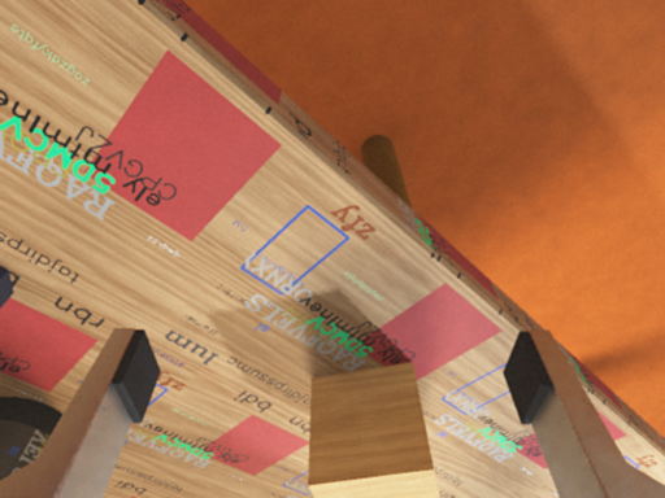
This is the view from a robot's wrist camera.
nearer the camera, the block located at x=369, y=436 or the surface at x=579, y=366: The block located at x=369, y=436
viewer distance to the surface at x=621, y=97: 1085 millimeters
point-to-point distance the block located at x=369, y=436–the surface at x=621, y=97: 1211 millimeters
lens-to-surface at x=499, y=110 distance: 1101 millimeters
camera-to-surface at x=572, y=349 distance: 1660 millimeters
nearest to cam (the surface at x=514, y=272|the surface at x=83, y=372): The surface at x=83, y=372
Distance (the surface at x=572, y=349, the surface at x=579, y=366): 1601 millimeters
